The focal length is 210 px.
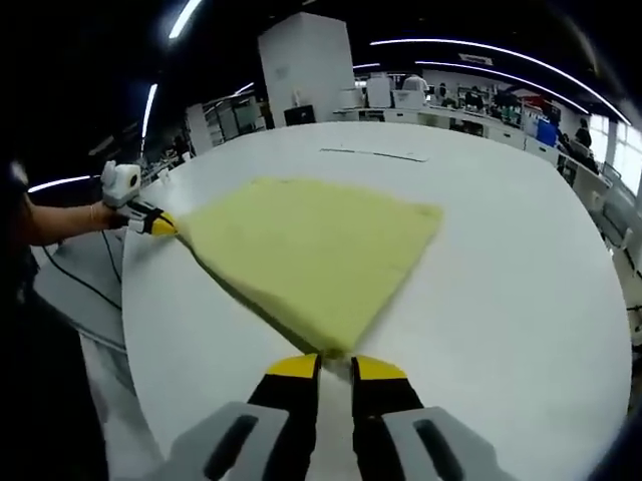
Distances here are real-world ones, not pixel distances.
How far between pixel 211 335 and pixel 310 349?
0.091 meters

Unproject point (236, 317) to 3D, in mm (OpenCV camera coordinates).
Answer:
(-82, 51, 164)

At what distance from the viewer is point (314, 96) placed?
2.293 metres

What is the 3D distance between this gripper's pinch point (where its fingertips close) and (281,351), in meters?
0.048

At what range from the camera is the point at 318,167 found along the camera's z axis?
416mm

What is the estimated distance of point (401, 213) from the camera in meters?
0.232

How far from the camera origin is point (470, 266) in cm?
16.7

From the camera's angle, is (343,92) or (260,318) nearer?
(260,318)

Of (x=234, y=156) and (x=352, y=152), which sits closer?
(x=352, y=152)

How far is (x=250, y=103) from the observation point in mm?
4930

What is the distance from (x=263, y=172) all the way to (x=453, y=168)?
0.424 metres

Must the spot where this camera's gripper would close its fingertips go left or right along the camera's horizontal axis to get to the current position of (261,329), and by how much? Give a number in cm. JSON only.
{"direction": "left", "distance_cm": 6.6}

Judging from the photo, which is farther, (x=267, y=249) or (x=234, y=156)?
(x=234, y=156)

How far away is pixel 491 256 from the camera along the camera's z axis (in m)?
0.170

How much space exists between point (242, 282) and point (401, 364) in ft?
0.493

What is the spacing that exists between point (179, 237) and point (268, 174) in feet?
0.799

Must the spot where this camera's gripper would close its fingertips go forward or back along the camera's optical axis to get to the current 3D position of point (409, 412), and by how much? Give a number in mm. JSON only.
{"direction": "back", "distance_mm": 73}

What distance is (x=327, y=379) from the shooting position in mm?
116

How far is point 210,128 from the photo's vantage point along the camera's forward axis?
186.99 inches

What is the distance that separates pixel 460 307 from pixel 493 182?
30.8 centimetres

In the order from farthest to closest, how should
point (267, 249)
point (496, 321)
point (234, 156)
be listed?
point (234, 156)
point (267, 249)
point (496, 321)

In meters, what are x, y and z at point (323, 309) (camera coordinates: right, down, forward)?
(-0.006, 0.036, 0.145)

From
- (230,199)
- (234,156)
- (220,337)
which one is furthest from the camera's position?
(234,156)

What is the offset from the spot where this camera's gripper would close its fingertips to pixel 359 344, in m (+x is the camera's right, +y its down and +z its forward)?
(0.007, 0.002, 0.005)

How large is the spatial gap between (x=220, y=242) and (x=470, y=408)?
302 mm

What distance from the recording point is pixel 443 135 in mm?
600

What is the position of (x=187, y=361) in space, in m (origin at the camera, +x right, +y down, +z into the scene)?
(-0.122, 0.087, 0.133)
